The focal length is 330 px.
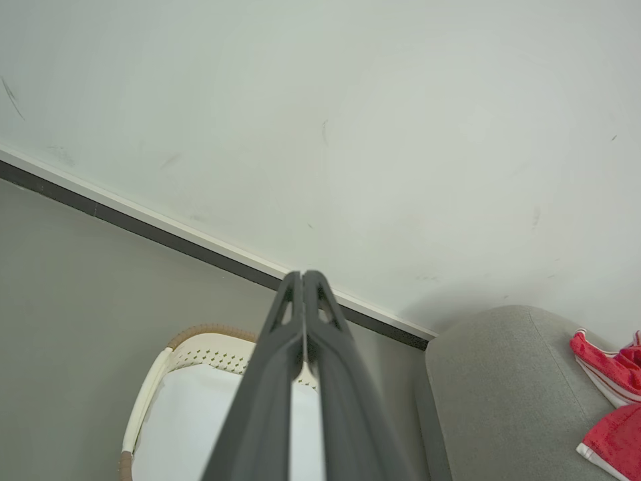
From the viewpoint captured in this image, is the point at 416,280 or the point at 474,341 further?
the point at 416,280

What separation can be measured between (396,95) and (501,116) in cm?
16.7

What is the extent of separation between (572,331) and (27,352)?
86.2cm

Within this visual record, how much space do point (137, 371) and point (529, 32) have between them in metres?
0.744

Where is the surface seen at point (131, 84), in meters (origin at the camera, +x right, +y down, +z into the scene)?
(-0.290, -0.242, 0.486)

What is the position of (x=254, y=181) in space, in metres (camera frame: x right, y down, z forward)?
(-0.121, -0.108, 0.590)

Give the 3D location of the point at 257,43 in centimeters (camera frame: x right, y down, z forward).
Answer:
(-8.9, -27.8, 46.0)

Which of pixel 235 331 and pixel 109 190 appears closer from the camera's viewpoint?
pixel 235 331

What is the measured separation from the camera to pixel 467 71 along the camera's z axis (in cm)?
48.5

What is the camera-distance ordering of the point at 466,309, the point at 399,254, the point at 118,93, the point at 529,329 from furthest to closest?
the point at 466,309
the point at 399,254
the point at 529,329
the point at 118,93

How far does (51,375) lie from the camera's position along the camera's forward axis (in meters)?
0.410

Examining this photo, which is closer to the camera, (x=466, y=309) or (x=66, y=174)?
(x=66, y=174)

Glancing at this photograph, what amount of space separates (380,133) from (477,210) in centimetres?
24.4

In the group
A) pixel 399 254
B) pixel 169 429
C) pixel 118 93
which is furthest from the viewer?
pixel 399 254

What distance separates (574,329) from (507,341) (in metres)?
0.129

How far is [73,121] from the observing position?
0.518 m

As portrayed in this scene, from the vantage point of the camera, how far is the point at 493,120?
1.736ft

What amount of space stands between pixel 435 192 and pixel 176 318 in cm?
52.4

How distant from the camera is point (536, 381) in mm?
501

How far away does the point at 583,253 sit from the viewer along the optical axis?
0.691 metres

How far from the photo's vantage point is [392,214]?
0.633 m

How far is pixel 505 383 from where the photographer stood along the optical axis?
52.7cm

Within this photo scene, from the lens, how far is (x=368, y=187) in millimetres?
599
